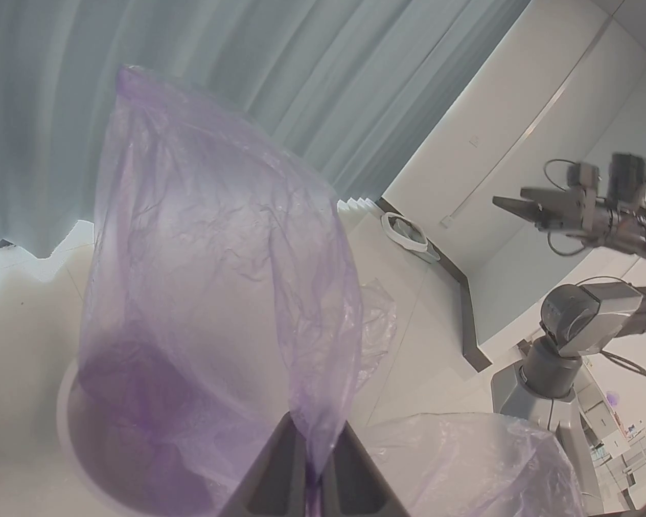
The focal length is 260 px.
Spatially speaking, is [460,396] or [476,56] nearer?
[460,396]

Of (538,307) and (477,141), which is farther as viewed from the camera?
(477,141)

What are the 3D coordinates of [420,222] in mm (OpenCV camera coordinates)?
(806, -298, 2137)

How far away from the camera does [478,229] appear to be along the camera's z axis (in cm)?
194.4

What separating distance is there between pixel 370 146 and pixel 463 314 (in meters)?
1.20

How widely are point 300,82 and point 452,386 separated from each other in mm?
1248

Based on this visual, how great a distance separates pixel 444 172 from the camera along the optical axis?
1930 mm

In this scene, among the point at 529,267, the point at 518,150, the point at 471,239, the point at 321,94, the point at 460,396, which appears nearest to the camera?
the point at 321,94

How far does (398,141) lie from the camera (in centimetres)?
155.5

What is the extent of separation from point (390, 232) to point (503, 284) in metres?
0.81

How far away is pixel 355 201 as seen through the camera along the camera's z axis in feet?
6.44

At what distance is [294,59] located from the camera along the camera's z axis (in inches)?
23.75

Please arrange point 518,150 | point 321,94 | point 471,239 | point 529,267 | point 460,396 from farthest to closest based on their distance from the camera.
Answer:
point 471,239 → point 518,150 → point 529,267 → point 460,396 → point 321,94

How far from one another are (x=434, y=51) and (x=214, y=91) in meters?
1.05

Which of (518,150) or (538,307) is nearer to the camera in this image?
(538,307)

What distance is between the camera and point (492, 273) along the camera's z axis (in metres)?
1.74

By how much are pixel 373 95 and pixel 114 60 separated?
920mm

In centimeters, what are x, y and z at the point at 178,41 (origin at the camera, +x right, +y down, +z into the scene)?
(-23.5, -37.0, 33.5)

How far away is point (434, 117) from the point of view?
167.2 cm

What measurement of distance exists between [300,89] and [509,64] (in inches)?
72.36

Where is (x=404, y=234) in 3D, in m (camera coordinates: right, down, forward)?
(0.586, -0.174, 1.875)

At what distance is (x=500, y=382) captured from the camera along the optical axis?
1.151 ft

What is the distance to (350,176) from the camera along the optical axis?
1.42 m
